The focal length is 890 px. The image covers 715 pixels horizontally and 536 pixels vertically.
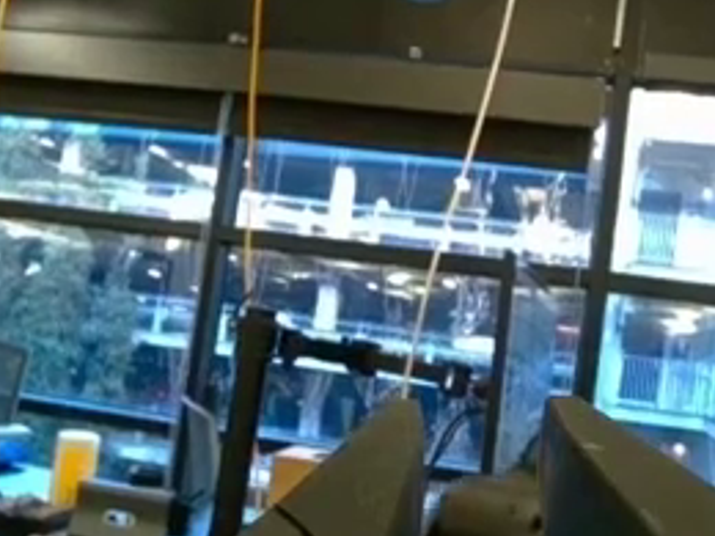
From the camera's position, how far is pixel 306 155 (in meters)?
3.753

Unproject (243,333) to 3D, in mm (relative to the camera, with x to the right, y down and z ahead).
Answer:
(-170, 101, 1363)

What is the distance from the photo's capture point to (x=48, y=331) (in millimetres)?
3962

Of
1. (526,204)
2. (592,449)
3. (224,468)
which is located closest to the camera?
(592,449)

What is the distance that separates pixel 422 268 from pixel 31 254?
174.5 cm

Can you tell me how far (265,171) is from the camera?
3.785m

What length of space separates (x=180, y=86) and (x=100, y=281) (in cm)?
91.2

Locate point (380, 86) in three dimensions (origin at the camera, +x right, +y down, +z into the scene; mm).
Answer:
(102, -735, 3639)

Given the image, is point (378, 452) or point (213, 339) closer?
point (378, 452)

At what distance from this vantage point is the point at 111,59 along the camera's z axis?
389.7cm

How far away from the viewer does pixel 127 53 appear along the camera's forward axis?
3.886 meters

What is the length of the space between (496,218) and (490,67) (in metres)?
0.600

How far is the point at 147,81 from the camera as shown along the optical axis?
3.853 metres

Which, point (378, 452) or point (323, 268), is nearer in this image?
point (378, 452)

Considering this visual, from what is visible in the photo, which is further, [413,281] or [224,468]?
[413,281]

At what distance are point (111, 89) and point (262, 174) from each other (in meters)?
0.818

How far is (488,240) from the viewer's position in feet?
11.715

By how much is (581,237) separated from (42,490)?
2.148 metres

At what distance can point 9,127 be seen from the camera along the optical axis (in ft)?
13.391

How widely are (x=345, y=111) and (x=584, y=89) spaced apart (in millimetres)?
978

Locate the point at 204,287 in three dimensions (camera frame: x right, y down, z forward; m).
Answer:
(-0.636, 0.084, 3.798)

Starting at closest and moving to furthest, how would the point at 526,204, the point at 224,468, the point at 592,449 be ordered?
the point at 592,449, the point at 224,468, the point at 526,204

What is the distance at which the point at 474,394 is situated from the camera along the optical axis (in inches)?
56.40
